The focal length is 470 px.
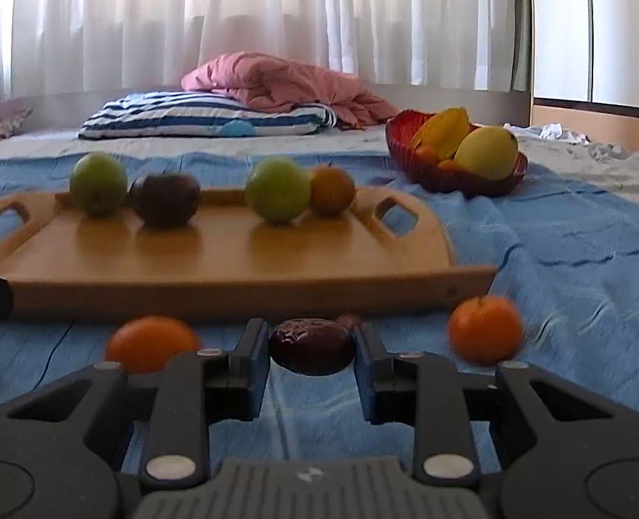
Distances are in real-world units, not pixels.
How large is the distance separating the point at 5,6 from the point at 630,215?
6.817 feet

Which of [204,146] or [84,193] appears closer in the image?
[84,193]

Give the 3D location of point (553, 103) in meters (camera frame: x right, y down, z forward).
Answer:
(0.888, -0.571, 1.574)

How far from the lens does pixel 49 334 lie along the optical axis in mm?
228

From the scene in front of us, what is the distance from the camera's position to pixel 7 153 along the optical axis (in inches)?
38.82

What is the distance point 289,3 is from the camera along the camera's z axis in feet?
5.429

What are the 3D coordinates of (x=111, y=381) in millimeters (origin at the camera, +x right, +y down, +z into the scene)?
(-38, 24, 81)

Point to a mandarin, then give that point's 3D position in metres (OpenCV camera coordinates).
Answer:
[485,328], at (0.078, 0.034, 0.214)

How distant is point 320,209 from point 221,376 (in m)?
0.354

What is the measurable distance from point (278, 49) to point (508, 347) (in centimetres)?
171.4

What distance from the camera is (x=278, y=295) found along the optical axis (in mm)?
258

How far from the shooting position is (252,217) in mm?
436

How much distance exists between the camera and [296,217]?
416 mm

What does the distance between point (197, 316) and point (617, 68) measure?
4.961 ft

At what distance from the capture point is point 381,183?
628 millimetres

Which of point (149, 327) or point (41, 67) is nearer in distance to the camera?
point (149, 327)

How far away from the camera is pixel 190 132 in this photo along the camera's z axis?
47.43 inches

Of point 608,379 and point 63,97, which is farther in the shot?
point 63,97

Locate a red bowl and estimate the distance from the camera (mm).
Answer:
(445,174), 598 mm
